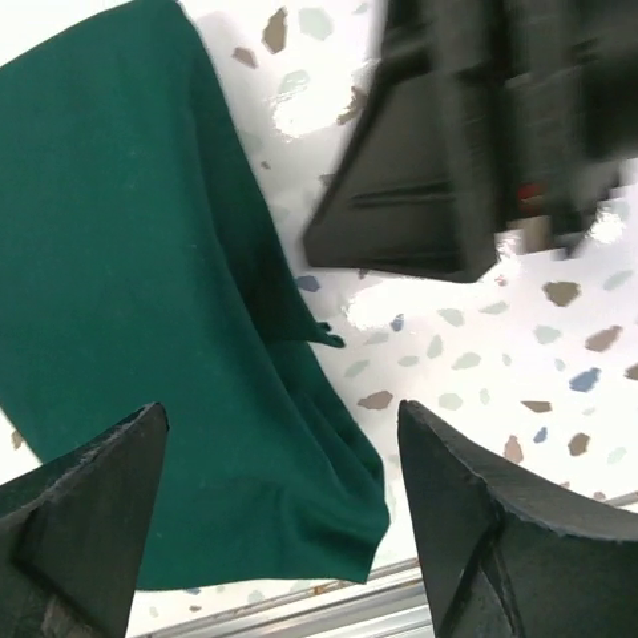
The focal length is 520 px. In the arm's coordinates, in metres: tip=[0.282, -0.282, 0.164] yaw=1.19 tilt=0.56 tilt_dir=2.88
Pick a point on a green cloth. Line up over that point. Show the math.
Green cloth: at (51, 196)
Where the gripper would land: (313, 291)
Gap right in the picture ~ -0.130 m
Gap up in the picture ~ 0.053 m
Picture right, in the arm's axes = (cos(yaw), sin(yaw)) = (cos(1.19), sin(1.19)) = (0.372, 0.928)
Picture up, in the arm's axes = (-sin(yaw), cos(yaw)) = (-0.928, 0.372)
Move = gap right * picture right + gap up * picture up = -0.130 * (0.372, 0.928) + 0.053 * (-0.928, 0.372) = (-0.098, -0.101) m
Goal = tip + move = (0.282, -0.282) + (-0.098, -0.101) = (0.184, -0.383) m
Distance to move = sqrt((-0.098)**2 + (-0.101)**2) = 0.141 m
Lined up already (within 0.02 m)? 0.141 >= 0.02, so no
